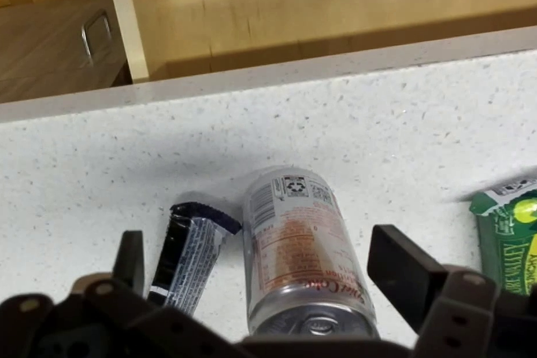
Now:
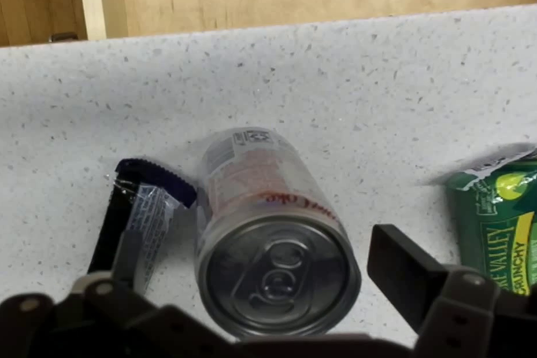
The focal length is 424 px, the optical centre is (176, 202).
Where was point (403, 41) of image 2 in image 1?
[432, 87]
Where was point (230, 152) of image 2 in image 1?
[270, 207]
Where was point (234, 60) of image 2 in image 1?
[271, 112]
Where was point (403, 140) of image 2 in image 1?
[429, 168]
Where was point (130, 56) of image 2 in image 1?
[177, 115]
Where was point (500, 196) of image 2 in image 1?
[517, 220]
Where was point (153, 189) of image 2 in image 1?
[203, 221]
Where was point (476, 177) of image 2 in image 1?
[496, 204]
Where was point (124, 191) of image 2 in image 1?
[179, 225]
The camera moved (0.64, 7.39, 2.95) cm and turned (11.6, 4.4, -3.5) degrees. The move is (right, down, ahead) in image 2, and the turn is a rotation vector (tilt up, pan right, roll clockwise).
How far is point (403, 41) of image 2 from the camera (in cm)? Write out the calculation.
Same point in image 1: (432, 87)
Lens distortion: small
With the camera's turn undone = (432, 87) rotated by (-11.6, -4.4, 3.5) degrees = (386, 192)
Shift in y = 192 - 41 = 151 px
Pixels from centre = 192 - 202 = -10 px
Depth = (focal length * move down - pixels from centre * move ahead) / shift = (424 * 7.39 - (-10) * 2.95) / 151 = (3133.36 - (-29.5)) / 151 = 3162.86 / 151 = 20.9 cm
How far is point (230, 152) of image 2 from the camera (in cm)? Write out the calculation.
Same point in image 1: (270, 207)
Lens distortion: small
With the camera's turn undone = (270, 207) rotated by (-11.6, -4.4, 3.5) degrees = (235, 298)
Shift in y = 298 - 152 = 146 px
Pixels from centre = 298 - 202 = 96 px
Depth = (focal length * move down - pixels from centre * move ahead) / shift = (424 * 7.39 - 96 * 2.95) / 146 = (3133.36 - 283.2) / 146 = 2850.16 / 146 = 19.5 cm
